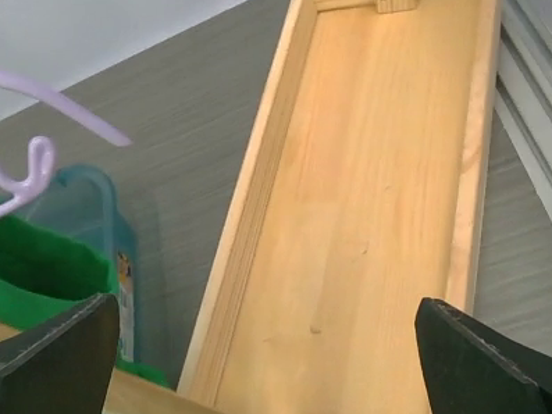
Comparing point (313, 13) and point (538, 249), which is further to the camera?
point (313, 13)

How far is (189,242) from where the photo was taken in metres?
0.622

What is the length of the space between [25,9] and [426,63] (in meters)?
0.547

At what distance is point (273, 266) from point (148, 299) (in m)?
0.154

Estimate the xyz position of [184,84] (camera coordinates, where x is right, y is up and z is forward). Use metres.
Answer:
(-0.127, 0.169, 0.767)

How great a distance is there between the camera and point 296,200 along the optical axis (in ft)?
1.929

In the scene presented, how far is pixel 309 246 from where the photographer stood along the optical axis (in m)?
0.553

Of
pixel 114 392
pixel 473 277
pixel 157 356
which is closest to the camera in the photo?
pixel 114 392

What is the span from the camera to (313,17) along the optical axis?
70.8 centimetres

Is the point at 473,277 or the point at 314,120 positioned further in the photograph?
the point at 314,120

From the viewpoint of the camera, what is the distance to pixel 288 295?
533 mm

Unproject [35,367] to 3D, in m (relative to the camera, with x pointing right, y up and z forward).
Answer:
(-0.045, -0.030, 0.099)

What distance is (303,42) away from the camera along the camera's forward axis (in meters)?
0.687

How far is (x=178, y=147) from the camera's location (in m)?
0.707

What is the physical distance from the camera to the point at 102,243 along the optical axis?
67.1 cm

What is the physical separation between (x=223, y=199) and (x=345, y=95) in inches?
7.29

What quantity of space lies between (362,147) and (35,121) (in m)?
0.548

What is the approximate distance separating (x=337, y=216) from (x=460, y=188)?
0.419ft

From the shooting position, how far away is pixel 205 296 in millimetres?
532

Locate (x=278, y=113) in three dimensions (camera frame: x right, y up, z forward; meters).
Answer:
(0.003, 0.106, 0.632)

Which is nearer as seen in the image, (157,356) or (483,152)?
(483,152)

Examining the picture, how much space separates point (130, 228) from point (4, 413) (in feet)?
1.843

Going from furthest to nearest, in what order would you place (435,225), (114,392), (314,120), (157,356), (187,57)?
(187,57)
(314,120)
(157,356)
(435,225)
(114,392)
